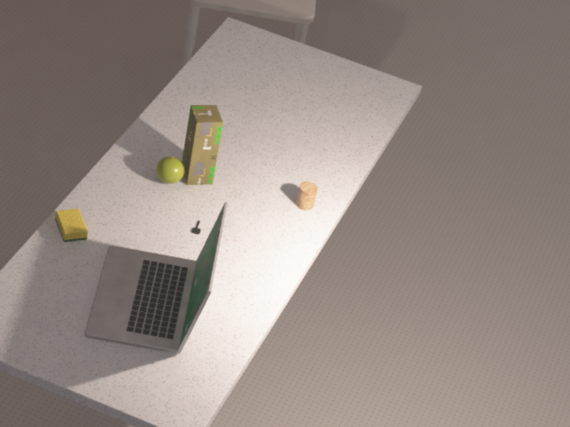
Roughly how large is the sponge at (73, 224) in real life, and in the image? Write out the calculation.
Actual span ≈ 6.7 cm
Edge pixels: (59, 230), (83, 220)
Apparent span = √((83 - 59)² + (230 - 220)²) = 26 px
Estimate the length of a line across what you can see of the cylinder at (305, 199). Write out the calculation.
Actual span ≈ 7.3 cm
Edge pixels: (303, 209), (309, 182)
Apparent span = √((309 - 303)² + (209 - 182)²) = 28 px
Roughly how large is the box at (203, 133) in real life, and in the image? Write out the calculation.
Actual span ≈ 21.9 cm
Edge pixels: (195, 184), (208, 105)
Apparent span = √((208 - 195)² + (184 - 105)²) = 80 px
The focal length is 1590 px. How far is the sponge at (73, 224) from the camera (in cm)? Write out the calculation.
Distance = focal length × actual span / apparent span = 1590 × 6.7 / 26 = 409.7 cm
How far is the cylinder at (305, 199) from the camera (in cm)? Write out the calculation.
Distance = focal length × actual span / apparent span = 1590 × 7.3 / 28 = 414.5 cm
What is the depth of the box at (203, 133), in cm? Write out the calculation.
Distance = focal length × actual span / apparent span = 1590 × 21.9 / 80 = 435.3 cm
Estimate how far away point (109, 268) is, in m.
3.862
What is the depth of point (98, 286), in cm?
380.3
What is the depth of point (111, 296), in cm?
378.4
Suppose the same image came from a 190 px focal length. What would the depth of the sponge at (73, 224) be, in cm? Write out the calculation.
Distance = focal length × actual span / apparent span = 190 × 6.7 / 26 = 49.0 cm
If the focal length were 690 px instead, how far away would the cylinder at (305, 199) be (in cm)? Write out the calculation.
Distance = focal length × actual span / apparent span = 690 × 7.3 / 28 = 179.9 cm
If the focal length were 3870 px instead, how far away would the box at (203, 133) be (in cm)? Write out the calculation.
Distance = focal length × actual span / apparent span = 3870 × 21.9 / 80 = 1059.4 cm
